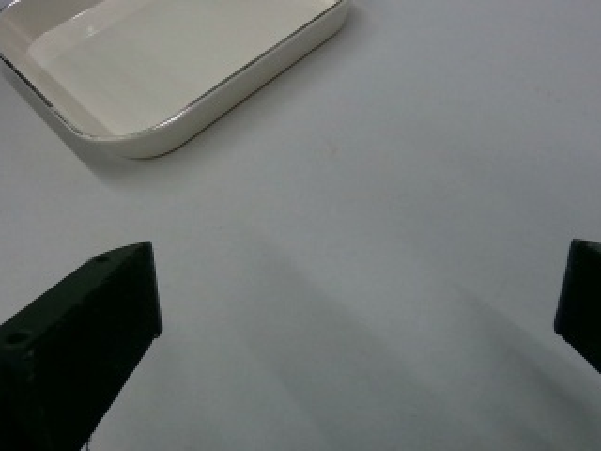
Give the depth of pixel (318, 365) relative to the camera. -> around 11.5 cm
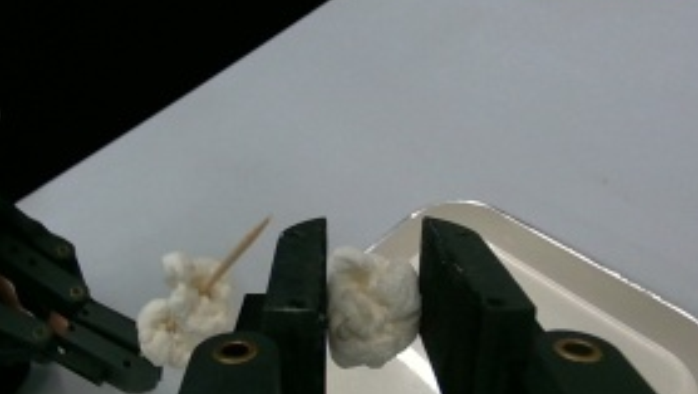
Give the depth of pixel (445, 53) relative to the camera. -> around 41.9 cm
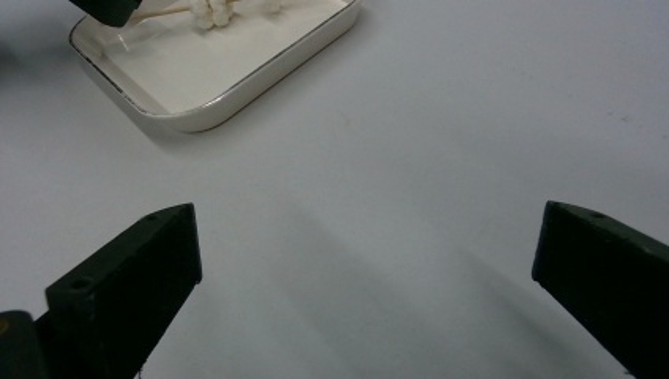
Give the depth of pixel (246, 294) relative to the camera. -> around 12.3 cm
